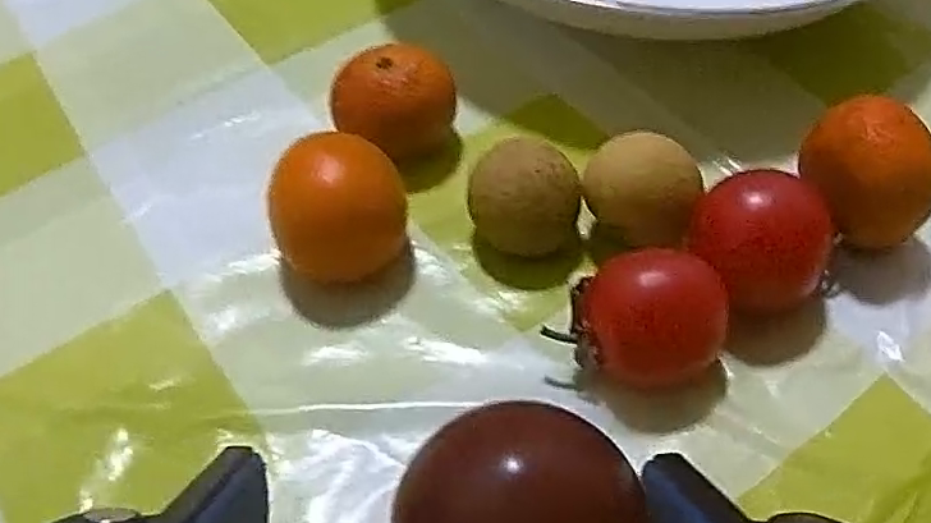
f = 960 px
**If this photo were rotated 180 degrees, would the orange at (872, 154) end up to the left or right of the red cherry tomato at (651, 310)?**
left

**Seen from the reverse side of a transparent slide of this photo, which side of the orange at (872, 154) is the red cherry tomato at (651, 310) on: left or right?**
right

